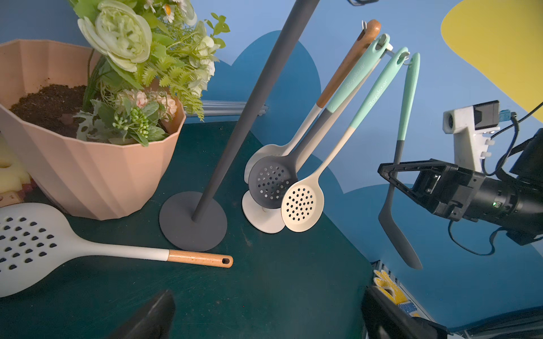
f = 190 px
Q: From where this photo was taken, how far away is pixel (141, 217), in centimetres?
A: about 34.6 centimetres
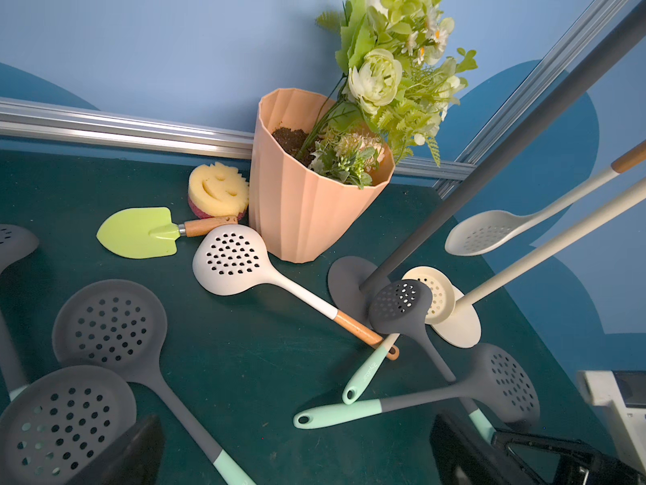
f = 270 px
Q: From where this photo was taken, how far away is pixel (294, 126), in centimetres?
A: about 43.9 centimetres
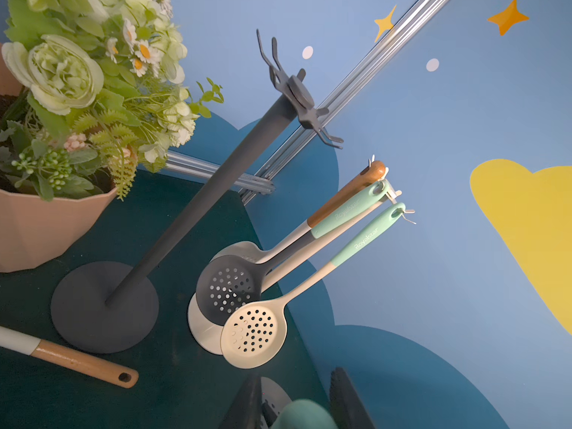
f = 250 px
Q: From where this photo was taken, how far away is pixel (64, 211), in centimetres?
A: about 25.9 centimetres
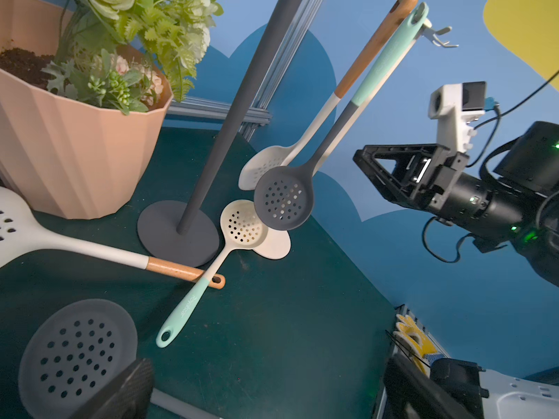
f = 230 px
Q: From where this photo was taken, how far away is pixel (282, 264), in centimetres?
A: about 49.6 centimetres
